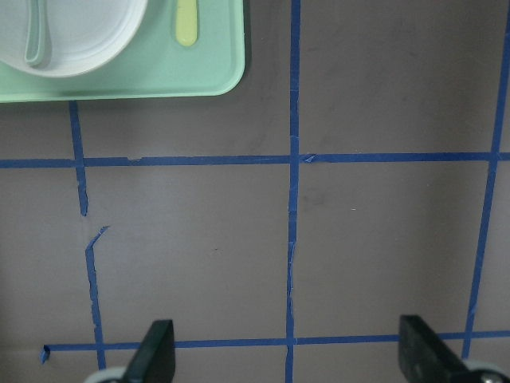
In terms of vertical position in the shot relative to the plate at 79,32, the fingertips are further down.
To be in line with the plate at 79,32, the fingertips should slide 20cm left.
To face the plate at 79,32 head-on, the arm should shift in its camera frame up.
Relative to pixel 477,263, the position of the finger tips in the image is lower.
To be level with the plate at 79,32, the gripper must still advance 24cm.
